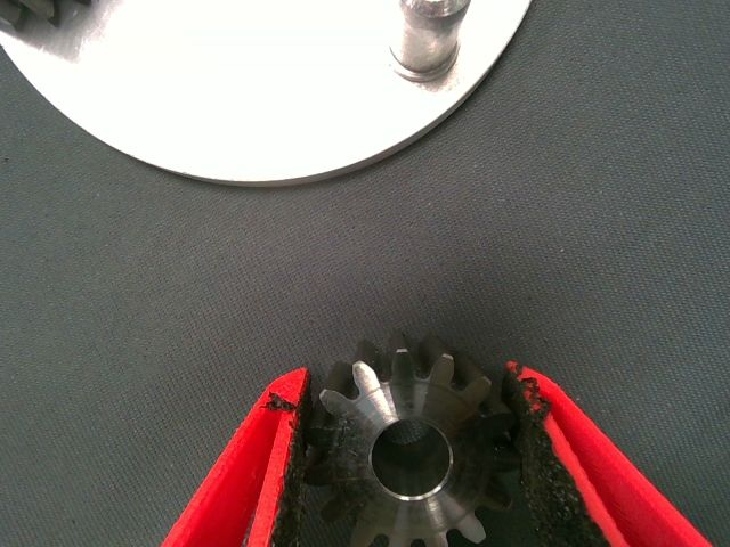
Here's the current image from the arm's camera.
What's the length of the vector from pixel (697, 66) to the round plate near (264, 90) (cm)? 10.8 centimeters.
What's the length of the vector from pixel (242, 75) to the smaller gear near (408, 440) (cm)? 9.0 centimeters.
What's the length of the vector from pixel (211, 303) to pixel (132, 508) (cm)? 5.5 centimeters.
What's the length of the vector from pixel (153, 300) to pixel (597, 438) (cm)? 10.1 centimeters.
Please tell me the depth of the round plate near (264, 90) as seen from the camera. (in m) 0.103 meters.
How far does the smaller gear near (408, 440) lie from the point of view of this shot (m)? 0.089 meters.
